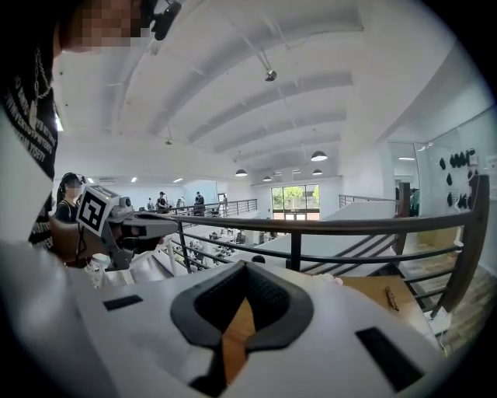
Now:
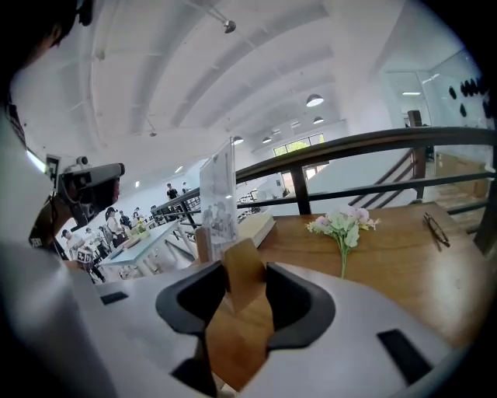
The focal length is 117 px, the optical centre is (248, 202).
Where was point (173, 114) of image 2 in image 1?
[192, 131]
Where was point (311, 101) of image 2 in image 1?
[316, 157]
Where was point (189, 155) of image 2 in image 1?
[192, 172]
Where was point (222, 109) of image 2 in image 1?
[236, 142]
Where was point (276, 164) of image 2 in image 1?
[280, 226]
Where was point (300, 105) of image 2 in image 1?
[305, 156]
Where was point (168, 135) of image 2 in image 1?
[181, 147]
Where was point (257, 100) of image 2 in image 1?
[269, 143]
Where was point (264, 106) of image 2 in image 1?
[273, 149]
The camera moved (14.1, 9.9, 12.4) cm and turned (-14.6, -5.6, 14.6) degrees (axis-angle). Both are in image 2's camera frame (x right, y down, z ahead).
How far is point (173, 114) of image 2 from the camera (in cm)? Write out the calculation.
In image 1: (192, 131)
Lens distortion: too large to triangulate
Depth by eye ≈ 297.9 cm
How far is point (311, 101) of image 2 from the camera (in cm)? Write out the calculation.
In image 1: (316, 157)
Lens distortion: too large to triangulate
Depth by eye ≈ 236.7 cm
